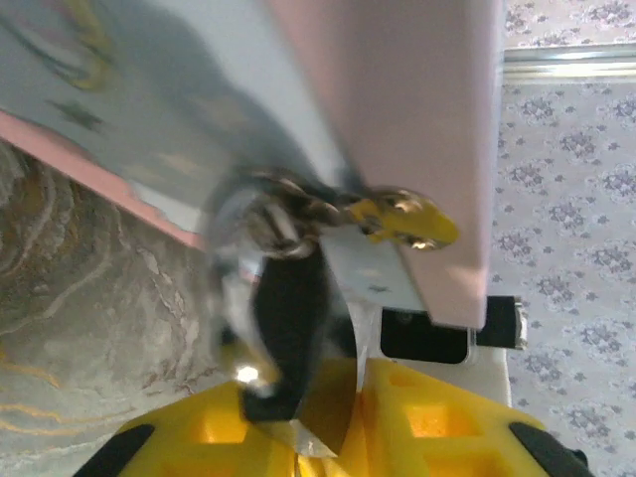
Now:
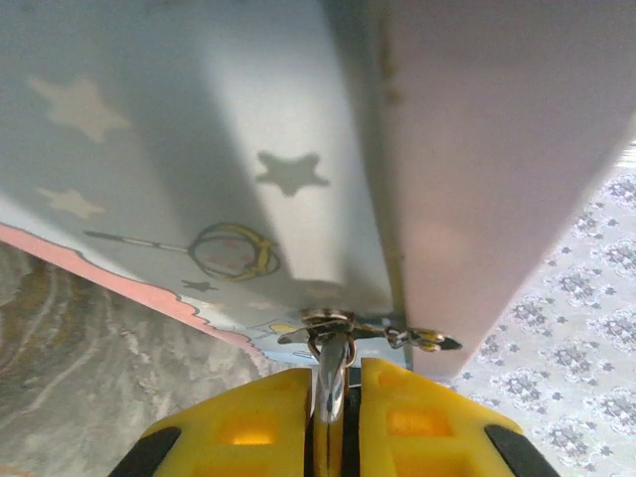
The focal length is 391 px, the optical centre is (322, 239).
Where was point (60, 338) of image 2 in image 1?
[67, 248]
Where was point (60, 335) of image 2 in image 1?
[66, 245]
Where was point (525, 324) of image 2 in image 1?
[605, 271]
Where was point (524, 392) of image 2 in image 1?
[601, 343]
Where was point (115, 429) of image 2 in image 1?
[141, 346]
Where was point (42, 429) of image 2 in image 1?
[60, 337]
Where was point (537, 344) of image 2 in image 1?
[619, 293]
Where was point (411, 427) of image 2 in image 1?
moved
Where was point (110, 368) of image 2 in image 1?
[128, 284]
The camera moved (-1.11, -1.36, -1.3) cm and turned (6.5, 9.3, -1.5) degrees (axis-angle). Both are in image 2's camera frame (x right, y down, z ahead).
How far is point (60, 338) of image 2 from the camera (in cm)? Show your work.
Match in image 1: (67, 248)
Lens distortion: small
Without the rotation = (67, 248) rotated by (-6.5, -9.3, 1.5) degrees = (-39, 288)
Shift in x = -39 - 60 = -99 px
Pixels from centre = -39 - 322 = -361 px
Depth = (focal length × move right - pixels from centre × move ahead) / shift = (391 × (-1.11) - (-361) × (-1.3)) / (-99) = (-434.01 - 469.3) / (-99) = -903.31 / (-99) = 9.1 cm
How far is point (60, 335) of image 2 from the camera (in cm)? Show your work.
Match in image 1: (66, 245)
Lens distortion: small
Without the rotation = (66, 245) rotated by (-6.5, -9.3, 1.5) degrees = (-40, 285)
Shift in x = -40 - 60 = -100 px
Pixels from centre = -40 - 322 = -362 px
Depth = (focal length × move right - pixels from centre × move ahead) / shift = (391 × (-1.11) - (-362) × (-1.3)) / (-100) = (-434.01 - 470.6) / (-100) = -904.61 / (-100) = 9.0 cm
